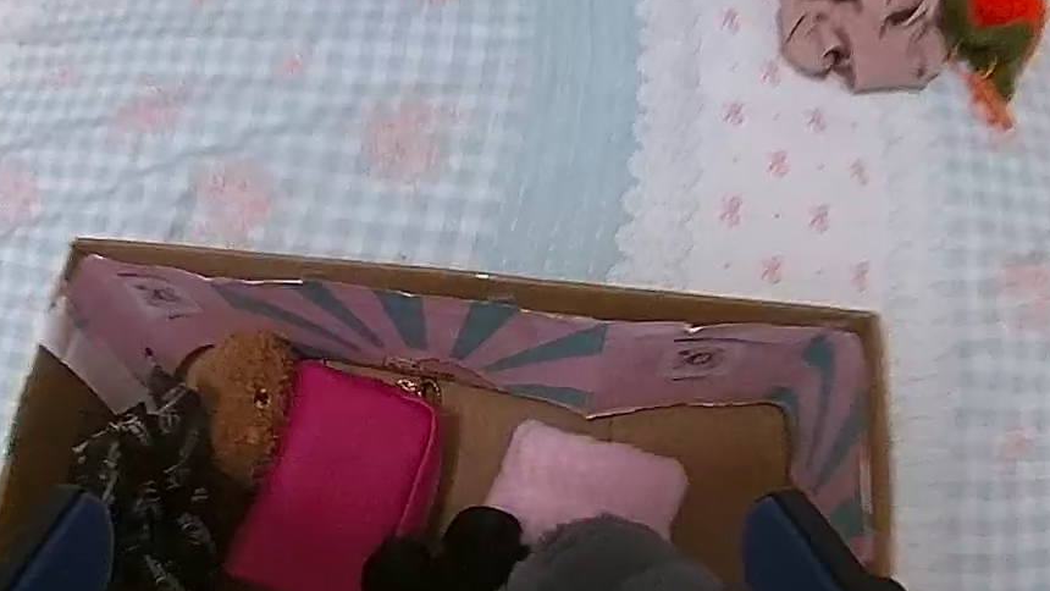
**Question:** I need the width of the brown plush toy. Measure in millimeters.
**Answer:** 36 mm.

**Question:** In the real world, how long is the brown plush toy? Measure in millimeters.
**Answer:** 60 mm.

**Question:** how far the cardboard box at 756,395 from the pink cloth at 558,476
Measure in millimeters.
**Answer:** 91 mm.

